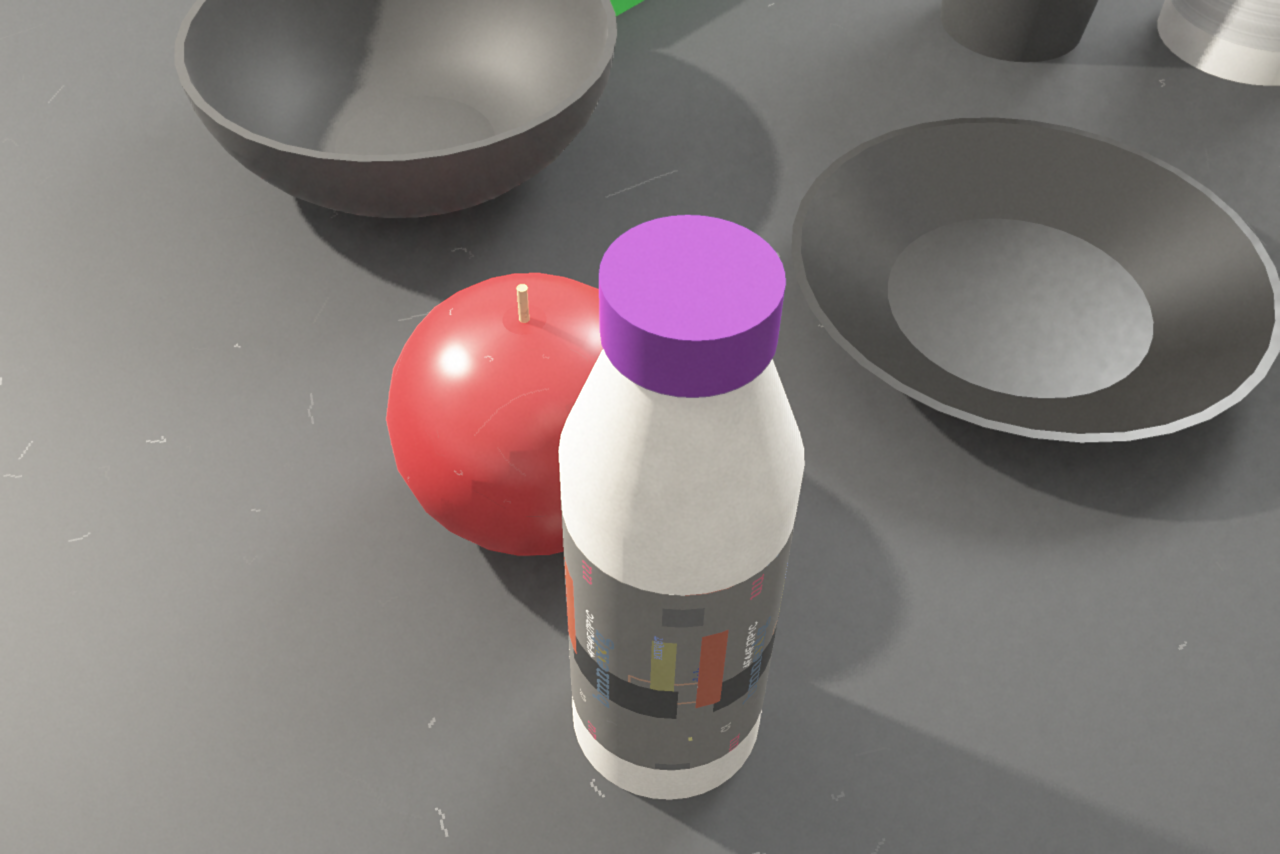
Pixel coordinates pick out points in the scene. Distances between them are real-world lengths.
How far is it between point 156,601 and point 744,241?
0.663ft

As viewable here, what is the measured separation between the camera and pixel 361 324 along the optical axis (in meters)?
0.399

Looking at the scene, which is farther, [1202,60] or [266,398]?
[1202,60]

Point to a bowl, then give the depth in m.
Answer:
(395,94), 0.474 m

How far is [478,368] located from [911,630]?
5.13 inches

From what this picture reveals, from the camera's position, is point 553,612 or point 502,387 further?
point 553,612

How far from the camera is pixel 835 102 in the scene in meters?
0.482

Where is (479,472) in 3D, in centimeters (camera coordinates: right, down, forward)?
(-3.8, 1.1, 29.7)

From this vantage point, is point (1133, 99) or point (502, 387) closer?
point (502, 387)

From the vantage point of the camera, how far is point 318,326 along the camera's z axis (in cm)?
39.8

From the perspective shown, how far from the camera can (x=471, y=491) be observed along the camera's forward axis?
0.300 m

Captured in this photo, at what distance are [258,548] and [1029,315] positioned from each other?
0.798 feet

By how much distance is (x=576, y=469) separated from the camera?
0.743 ft

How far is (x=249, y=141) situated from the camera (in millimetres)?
381

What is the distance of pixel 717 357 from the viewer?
197 mm

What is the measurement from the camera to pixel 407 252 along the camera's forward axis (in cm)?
42.2

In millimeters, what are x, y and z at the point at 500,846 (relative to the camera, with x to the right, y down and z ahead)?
(-32, 95, 288)

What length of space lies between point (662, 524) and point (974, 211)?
256 mm
